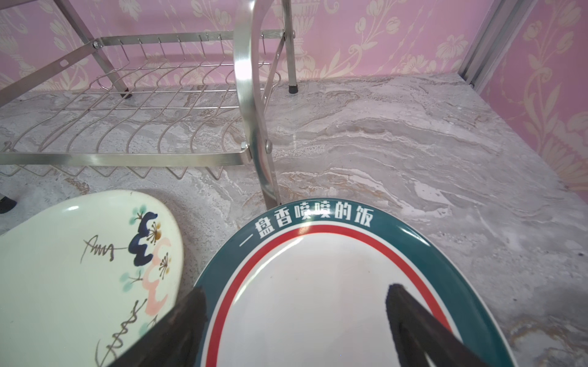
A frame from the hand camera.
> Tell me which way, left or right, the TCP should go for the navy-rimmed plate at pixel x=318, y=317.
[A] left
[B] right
B
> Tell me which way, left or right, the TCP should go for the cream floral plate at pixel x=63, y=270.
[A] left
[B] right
A
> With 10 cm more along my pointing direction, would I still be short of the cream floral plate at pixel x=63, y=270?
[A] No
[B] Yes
A
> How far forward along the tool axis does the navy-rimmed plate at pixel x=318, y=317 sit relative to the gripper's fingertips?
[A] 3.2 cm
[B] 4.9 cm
A
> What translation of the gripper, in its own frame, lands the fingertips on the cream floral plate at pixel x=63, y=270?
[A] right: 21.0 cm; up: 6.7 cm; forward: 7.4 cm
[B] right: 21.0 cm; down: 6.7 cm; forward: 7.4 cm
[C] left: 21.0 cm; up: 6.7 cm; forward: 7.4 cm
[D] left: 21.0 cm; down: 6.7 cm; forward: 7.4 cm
D
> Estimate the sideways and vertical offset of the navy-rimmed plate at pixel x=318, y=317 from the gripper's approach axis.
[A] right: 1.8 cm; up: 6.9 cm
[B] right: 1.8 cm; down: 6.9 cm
B
